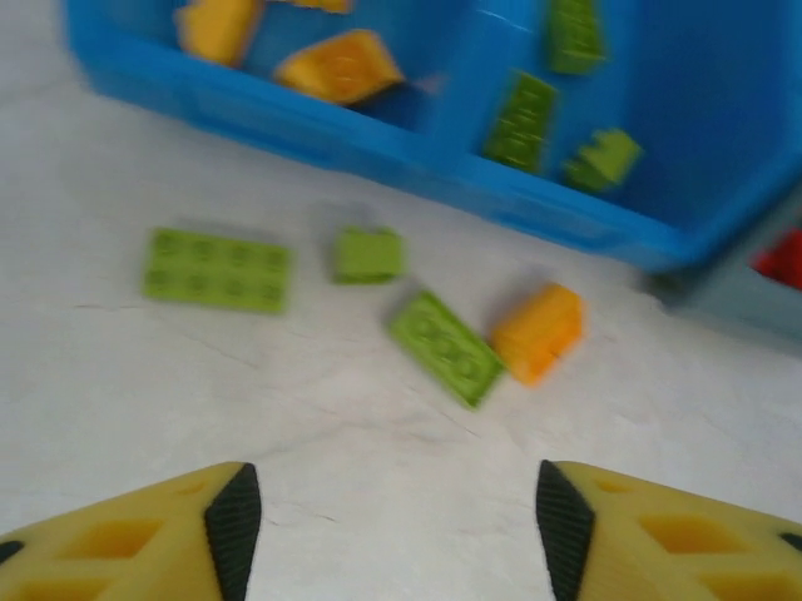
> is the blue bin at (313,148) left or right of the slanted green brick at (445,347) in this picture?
Left.
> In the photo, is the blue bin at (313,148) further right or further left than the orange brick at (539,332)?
Left.
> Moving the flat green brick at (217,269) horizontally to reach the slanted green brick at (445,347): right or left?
Right.
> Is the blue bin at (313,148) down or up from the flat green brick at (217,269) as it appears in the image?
Up.
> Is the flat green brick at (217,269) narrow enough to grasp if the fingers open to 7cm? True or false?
True.
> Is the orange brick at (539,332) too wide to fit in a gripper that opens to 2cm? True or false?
True.
